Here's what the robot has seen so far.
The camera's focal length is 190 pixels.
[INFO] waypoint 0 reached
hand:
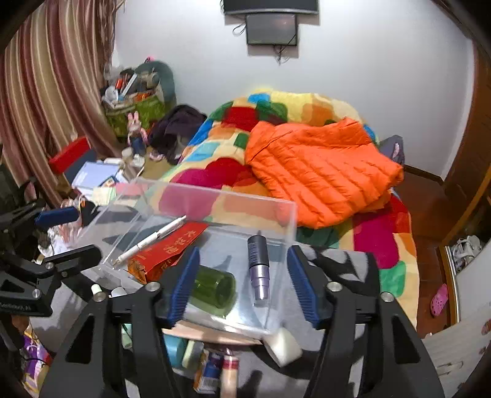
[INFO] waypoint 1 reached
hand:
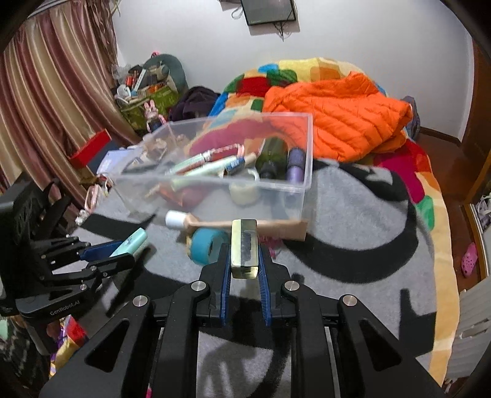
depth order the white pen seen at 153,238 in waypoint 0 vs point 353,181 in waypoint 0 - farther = point 353,181 in waypoint 0
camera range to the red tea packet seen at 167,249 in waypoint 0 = 9.3 inches
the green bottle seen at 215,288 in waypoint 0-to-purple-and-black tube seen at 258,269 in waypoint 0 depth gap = 1.8 inches
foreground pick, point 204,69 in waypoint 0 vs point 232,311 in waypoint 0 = point 232,311 in waypoint 0
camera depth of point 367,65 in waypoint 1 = 39.3 inches
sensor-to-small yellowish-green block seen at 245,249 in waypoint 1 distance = 4.4 inches
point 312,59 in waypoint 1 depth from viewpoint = 25.5 inches
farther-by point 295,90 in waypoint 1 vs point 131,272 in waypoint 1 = 12.2 inches
